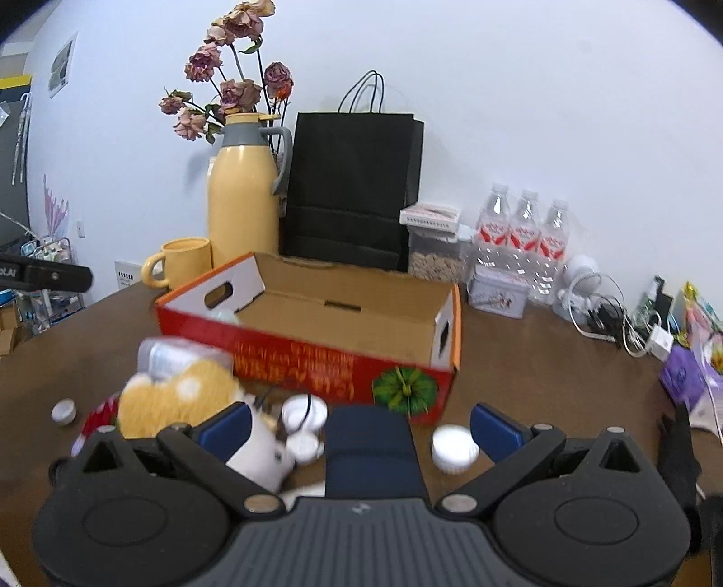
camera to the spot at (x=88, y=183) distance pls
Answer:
Approximately 104.9 cm.
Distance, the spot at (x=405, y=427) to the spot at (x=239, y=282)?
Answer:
That's roughly 34.2 cm.
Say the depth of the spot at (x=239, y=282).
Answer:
It's roughly 48.1 cm from the lens.
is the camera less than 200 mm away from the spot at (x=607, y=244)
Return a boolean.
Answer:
false
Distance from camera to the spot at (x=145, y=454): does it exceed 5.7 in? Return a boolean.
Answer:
false
